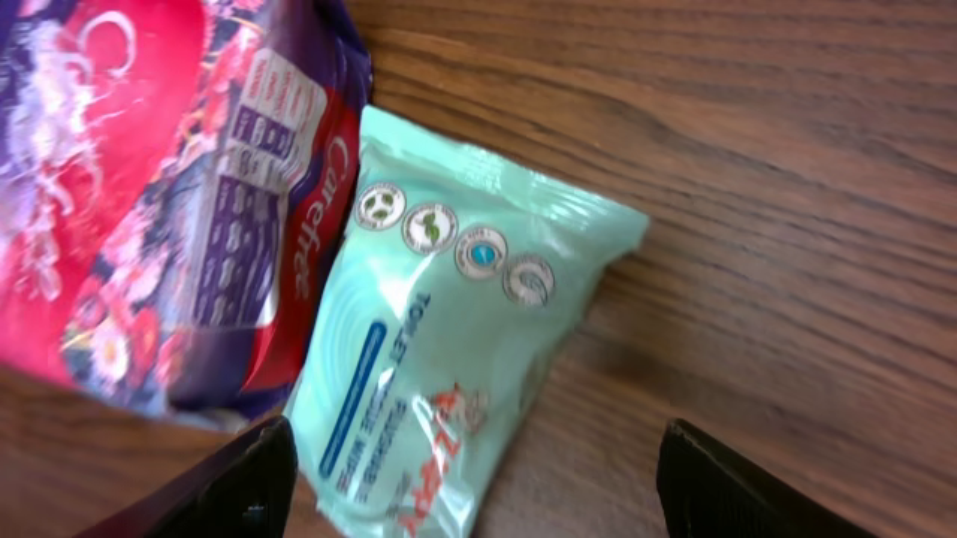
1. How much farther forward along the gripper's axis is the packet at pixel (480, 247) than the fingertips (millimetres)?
45 millimetres forward.
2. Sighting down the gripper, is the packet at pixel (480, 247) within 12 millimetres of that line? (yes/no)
no
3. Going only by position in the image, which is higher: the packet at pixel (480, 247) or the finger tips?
The packet at pixel (480, 247).
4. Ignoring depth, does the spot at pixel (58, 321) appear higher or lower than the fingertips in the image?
Higher.
